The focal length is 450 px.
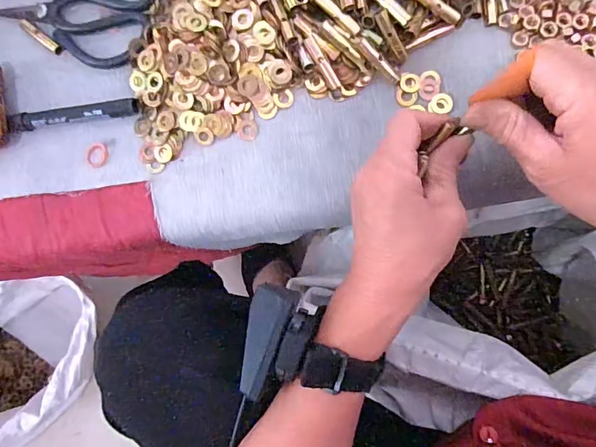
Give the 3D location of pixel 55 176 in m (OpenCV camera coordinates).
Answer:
(-0.203, -0.040, 0.383)

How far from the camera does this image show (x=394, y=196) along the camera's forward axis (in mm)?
271

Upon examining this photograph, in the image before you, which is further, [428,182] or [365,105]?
[365,105]

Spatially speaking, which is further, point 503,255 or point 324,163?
point 503,255

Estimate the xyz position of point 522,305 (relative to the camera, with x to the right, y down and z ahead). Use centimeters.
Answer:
(28.9, 10.5, 58.0)

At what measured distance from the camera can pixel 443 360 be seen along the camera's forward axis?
0.361 metres

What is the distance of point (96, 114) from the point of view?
0.378m

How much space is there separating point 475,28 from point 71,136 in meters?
0.341

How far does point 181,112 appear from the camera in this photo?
36.7 centimetres

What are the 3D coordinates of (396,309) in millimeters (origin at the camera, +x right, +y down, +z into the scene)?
(60, 52, 276)

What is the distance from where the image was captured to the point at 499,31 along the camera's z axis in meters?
0.350

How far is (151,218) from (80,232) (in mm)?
61

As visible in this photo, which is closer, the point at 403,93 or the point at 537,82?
the point at 537,82

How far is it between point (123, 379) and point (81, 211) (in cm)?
14.2

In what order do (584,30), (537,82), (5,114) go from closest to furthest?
(537,82)
(584,30)
(5,114)

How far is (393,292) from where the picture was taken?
27.5 cm

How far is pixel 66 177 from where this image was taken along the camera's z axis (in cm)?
38.4

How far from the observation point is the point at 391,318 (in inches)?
10.86

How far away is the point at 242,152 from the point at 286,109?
0.160ft

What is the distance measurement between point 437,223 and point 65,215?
0.297 metres

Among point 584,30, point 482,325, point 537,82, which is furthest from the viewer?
point 482,325

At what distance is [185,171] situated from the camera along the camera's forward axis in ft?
1.230

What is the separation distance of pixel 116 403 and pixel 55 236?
0.147 metres
